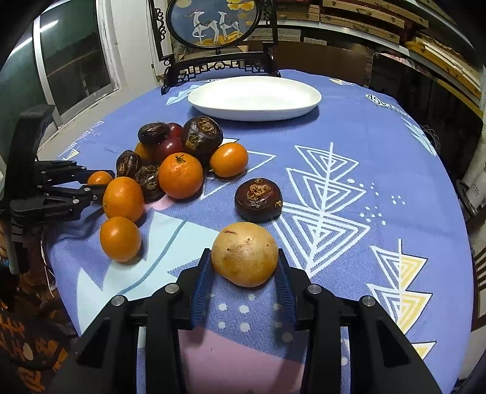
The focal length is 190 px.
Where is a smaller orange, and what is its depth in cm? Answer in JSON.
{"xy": [228, 161], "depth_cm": 17.8}
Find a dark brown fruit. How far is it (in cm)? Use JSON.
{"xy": [258, 203], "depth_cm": 14.8}
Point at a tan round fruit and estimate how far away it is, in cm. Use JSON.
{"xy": [245, 251], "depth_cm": 10.0}
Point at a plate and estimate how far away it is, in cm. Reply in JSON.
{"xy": [252, 97], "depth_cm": 34.8}
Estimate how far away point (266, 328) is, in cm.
10.0
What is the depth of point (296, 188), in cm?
18.0
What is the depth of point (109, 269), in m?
0.129
